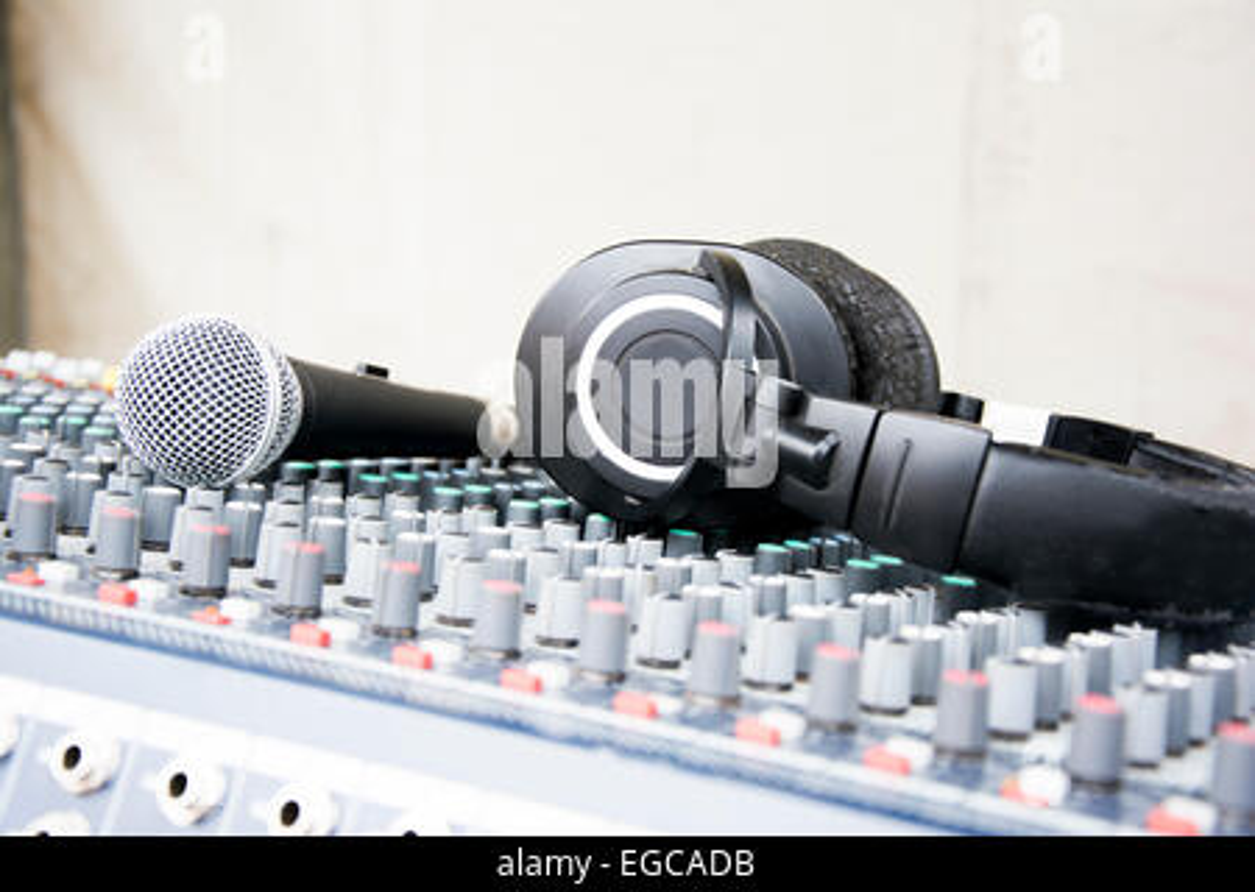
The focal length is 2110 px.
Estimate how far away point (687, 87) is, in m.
0.940
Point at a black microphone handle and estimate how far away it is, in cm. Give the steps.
Location: (380, 416)
Edge pixels: (302, 411), (475, 427)
Size in pixels = √((475 - 302)² + (427 - 411)²) = 174 px
Physical size ≈ 5.8 cm
Distance = focal length × physical size / size in pixels = 2110 × 5.8 / 174 = 70.3 cm
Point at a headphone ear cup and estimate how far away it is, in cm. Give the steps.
Location: (868, 324)
Edge pixels: (796, 241), (938, 405)
Size in pixels = √((938 - 796)² + (405 - 241)²) = 217 px
Physical size ≈ 6.5 cm
Distance = focal length × physical size / size in pixels = 2110 × 6.5 / 217 = 63.2 cm
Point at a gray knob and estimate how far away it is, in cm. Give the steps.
Location: (1097, 742)
Edge pixels: (1094, 784), (1100, 695)
Size in pixels = √((1100 - 1094)² + (784 - 695)²) = 89 px
Physical size ≈ 1.9 cm
Distance = focal length × physical size / size in pixels = 2110 × 1.9 / 89 = 45.0 cm
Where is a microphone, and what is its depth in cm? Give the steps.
Location: (271, 408)
Edge pixels: (115, 394), (500, 430)
Size in pixels = √((500 - 115)² + (430 - 394)²) = 387 px
Physical size ≈ 11.5 cm
Distance = focal length × physical size / size in pixels = 2110 × 11.5 / 387 = 62.7 cm
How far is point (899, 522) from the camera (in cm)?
53.8
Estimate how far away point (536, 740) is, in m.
0.465
